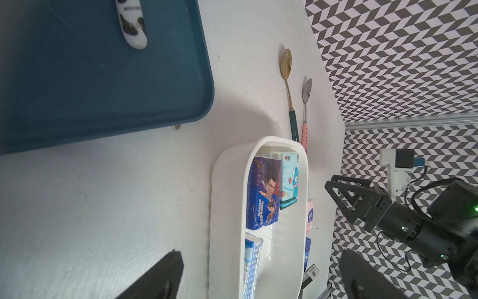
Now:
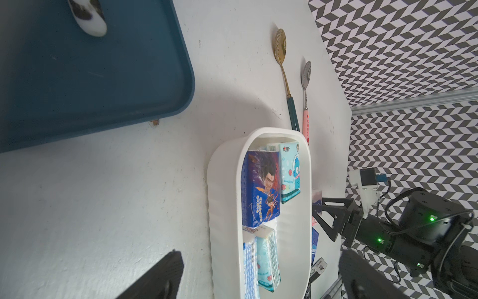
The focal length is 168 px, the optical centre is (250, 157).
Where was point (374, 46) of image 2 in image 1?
[368, 70]
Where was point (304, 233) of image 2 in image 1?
[298, 240]
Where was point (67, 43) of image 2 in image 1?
[114, 53]
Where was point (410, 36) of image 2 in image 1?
[400, 63]
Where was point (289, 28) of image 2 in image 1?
[294, 48]
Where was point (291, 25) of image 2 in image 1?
[296, 46]
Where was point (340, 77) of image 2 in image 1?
[336, 94]
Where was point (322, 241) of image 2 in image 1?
[314, 249]
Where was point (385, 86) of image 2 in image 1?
[377, 106]
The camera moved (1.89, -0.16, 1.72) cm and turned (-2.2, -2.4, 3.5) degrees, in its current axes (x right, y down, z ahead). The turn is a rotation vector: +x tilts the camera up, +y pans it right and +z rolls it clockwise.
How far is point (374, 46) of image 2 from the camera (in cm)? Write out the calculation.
In image 1: (368, 70)
Lens distortion: small, but non-square pixels can throw off triangulation
Estimated depth ≈ 49.8 cm
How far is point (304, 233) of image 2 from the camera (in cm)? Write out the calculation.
In image 1: (298, 240)
Lens distortion: small, but non-square pixels can throw off triangulation
Estimated depth ≈ 28.0 cm
